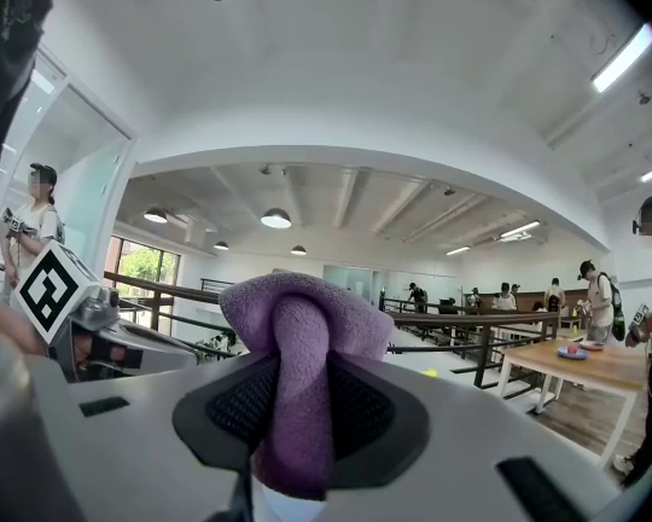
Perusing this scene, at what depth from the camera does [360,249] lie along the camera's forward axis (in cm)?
693.7

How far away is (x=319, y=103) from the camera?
1.413m

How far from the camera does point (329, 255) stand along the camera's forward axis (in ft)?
22.333

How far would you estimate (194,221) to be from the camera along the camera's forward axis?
4242 mm

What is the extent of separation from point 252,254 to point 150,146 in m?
5.485

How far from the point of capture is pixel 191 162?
1398 mm

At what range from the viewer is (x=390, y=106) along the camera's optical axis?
56.75 inches

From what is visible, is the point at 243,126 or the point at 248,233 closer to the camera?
the point at 243,126

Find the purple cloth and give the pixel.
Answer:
(291, 355)

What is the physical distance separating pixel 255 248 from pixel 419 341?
20.351 ft

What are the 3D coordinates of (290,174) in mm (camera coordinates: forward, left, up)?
(4171, 839, 2122)

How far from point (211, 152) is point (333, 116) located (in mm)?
1134

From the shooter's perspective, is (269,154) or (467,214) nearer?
(269,154)

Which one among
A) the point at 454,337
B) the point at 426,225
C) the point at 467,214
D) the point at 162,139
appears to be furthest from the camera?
the point at 426,225

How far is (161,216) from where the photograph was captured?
3.062 metres

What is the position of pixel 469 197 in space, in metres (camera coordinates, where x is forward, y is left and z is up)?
(3.799, -3.504, 1.532)

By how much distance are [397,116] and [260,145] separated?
4.215 feet

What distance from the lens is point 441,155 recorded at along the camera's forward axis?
1351 mm
